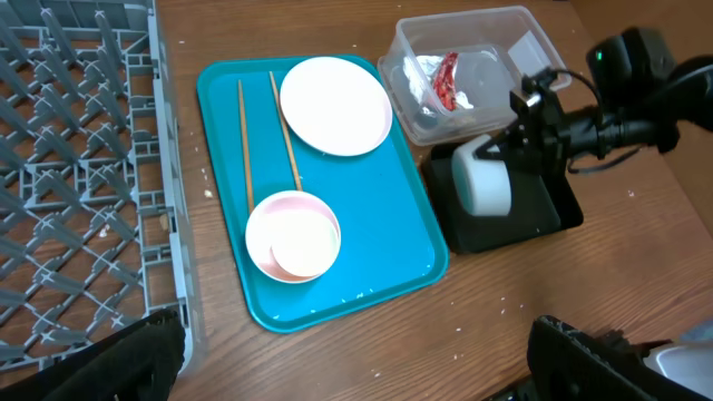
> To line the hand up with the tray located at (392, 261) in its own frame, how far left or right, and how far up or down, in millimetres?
To center the tray located at (392, 261) on the tool axis, the gripper moves 52 mm right and 244 mm down.
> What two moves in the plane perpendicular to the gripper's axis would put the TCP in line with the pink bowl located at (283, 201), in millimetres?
The gripper should go 96 mm left and 134 mm down.
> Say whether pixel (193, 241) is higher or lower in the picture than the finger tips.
In the picture, pixel (193, 241) appears higher than the finger tips.
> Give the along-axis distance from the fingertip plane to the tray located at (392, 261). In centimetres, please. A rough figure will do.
37 cm forward.
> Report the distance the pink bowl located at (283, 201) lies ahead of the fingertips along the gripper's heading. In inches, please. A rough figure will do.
Still 14 in.
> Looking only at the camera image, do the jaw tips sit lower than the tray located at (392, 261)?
Yes.
